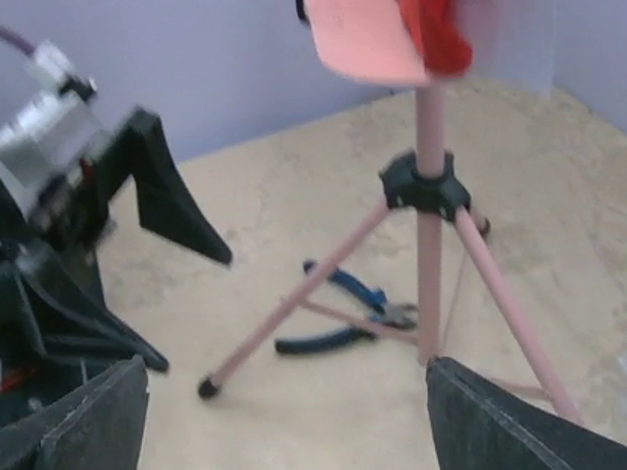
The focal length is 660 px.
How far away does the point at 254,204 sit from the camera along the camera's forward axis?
0.862 m

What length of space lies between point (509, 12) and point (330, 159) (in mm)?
765

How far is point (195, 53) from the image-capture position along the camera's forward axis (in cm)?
88.5

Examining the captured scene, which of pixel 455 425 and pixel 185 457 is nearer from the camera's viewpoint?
pixel 455 425

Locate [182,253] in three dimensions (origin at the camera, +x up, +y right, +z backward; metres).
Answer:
(-0.022, -0.163, -0.810)

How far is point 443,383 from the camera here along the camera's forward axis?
0.124m

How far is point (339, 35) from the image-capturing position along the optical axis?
0.662ft

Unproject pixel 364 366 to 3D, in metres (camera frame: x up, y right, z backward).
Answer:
(-0.131, 0.051, -0.663)

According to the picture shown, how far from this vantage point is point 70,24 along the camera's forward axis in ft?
2.637

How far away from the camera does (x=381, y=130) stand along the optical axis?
94.5 centimetres

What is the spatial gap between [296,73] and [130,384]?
0.880 meters

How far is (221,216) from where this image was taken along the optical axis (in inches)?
33.44

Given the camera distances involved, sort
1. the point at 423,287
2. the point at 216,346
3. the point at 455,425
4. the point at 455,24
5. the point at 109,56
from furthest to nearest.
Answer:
1. the point at 109,56
2. the point at 216,346
3. the point at 423,287
4. the point at 455,24
5. the point at 455,425

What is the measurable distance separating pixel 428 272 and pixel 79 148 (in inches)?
11.54

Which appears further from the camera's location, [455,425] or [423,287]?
[423,287]

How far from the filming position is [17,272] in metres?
0.346

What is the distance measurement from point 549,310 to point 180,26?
0.575 m

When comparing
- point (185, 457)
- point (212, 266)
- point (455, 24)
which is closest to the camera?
point (455, 24)

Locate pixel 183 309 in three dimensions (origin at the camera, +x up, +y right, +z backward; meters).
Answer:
(-0.083, -0.148, -0.744)

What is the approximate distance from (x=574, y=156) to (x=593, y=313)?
10.28 inches

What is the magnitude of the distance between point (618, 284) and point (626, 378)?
0.383 ft

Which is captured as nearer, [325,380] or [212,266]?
[325,380]

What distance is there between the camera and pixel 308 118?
40.14 inches
